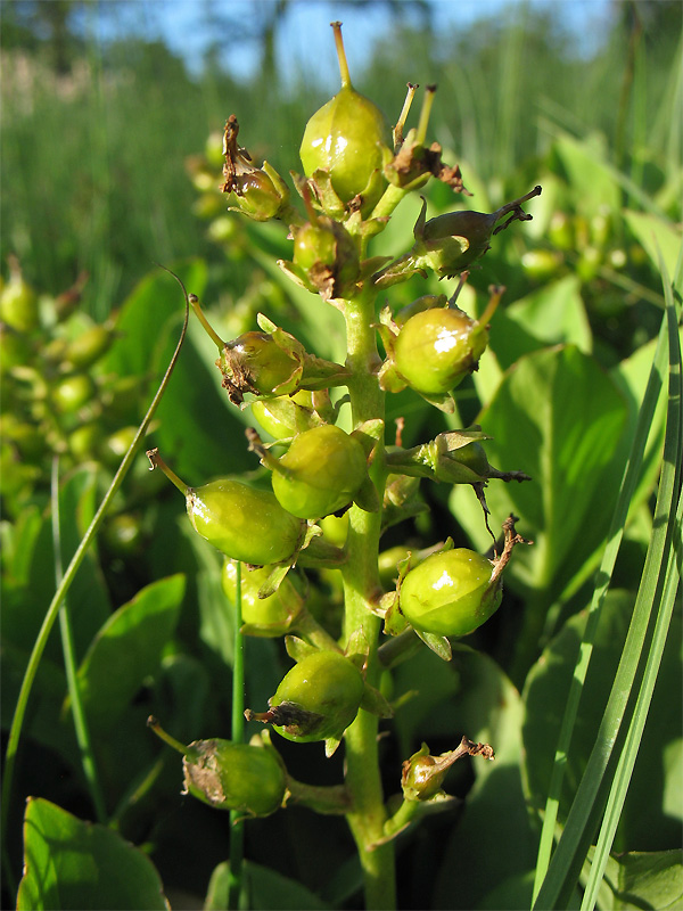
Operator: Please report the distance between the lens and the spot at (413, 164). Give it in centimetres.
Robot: 10.5 cm
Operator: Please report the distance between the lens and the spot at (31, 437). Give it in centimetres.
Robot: 19.6 cm
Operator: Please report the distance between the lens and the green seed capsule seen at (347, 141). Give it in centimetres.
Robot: 10.8 cm
